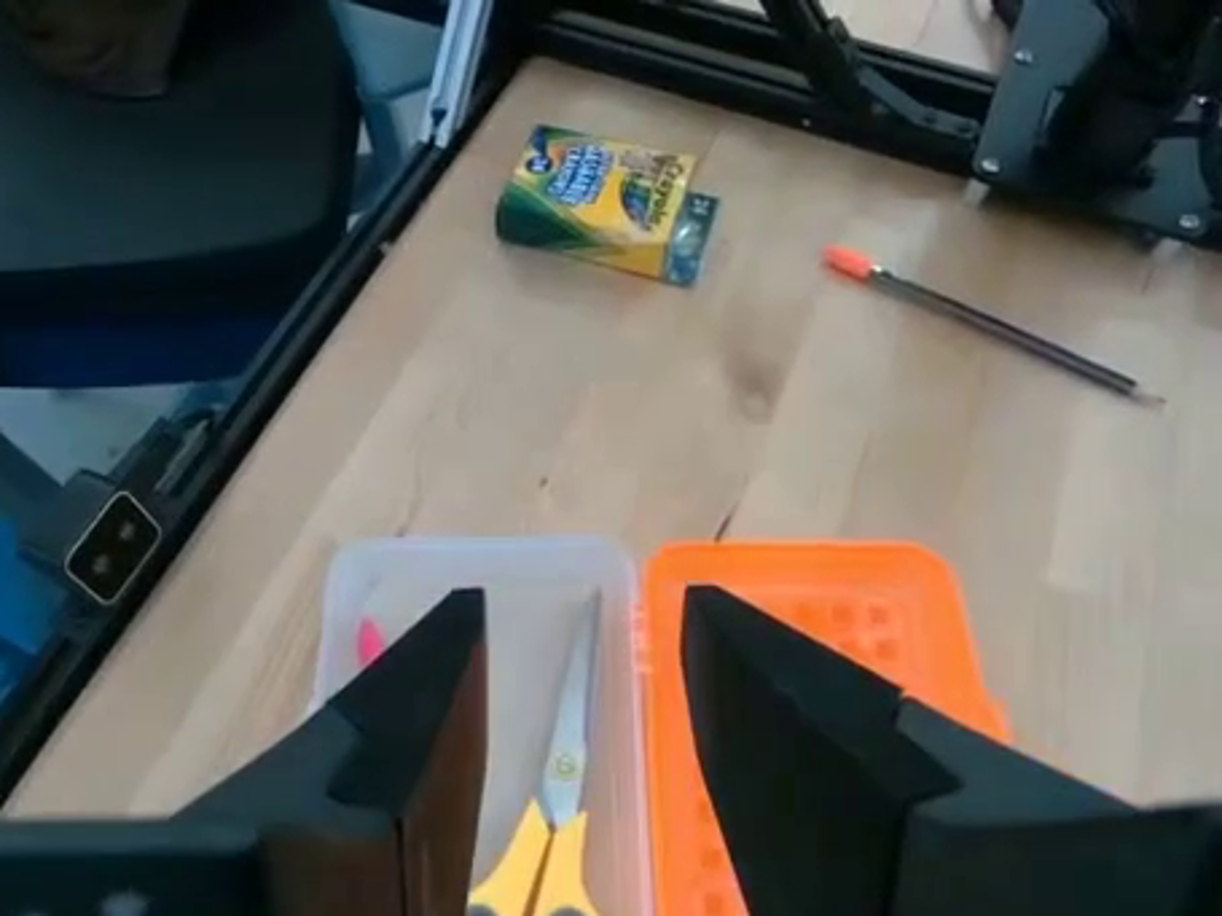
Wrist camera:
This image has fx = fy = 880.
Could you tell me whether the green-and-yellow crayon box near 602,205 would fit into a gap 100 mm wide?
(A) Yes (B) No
A

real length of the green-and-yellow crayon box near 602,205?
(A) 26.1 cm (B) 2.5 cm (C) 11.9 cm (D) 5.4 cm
C

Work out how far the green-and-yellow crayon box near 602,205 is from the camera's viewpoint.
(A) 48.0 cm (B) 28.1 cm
A

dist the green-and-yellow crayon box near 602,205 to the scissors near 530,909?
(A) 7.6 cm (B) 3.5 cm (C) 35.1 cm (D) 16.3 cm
C

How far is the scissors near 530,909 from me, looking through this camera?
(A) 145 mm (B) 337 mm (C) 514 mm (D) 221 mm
B

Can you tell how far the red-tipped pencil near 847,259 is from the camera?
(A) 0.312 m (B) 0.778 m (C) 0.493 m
C

